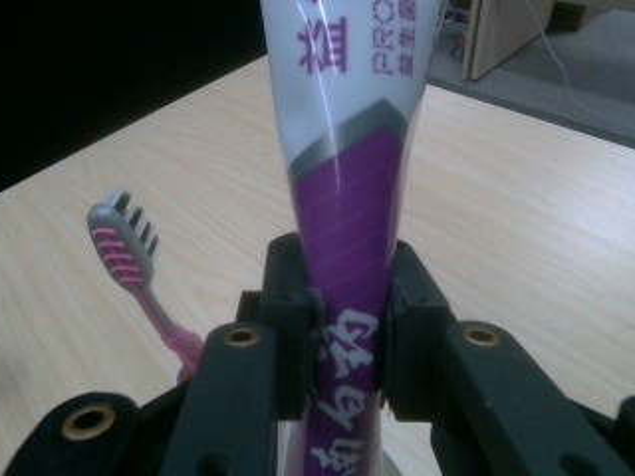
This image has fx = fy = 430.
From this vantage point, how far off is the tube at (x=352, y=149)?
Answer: It's roughly 0.072m from the lens.
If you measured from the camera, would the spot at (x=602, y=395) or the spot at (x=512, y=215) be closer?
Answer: That's the spot at (x=602, y=395).
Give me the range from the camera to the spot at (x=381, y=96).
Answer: Looks like 0.070m.
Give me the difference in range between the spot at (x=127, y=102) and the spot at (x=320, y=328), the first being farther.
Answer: It's 0.503m deeper.
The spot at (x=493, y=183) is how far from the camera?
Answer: Looks like 0.377m.
